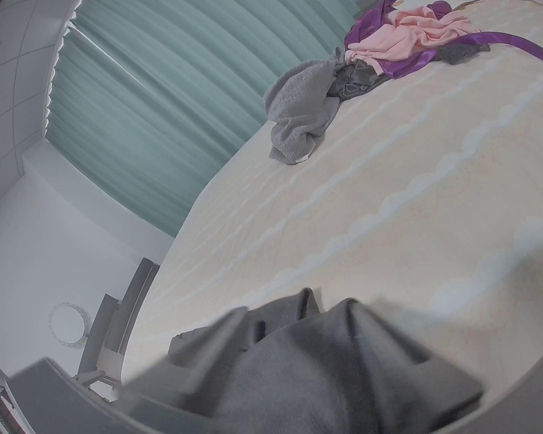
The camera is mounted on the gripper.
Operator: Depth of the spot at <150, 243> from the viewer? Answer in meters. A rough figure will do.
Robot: About 2.27 m from the camera.
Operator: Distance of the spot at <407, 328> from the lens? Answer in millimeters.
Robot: I'd say 70 mm.
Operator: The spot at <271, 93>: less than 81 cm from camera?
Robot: Yes.
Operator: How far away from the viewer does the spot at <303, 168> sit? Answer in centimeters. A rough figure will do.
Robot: The depth is 27 cm.
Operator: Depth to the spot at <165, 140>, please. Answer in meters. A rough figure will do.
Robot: Close to 1.57 m.
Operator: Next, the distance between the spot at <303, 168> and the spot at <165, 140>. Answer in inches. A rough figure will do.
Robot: Straight line: 71 in.
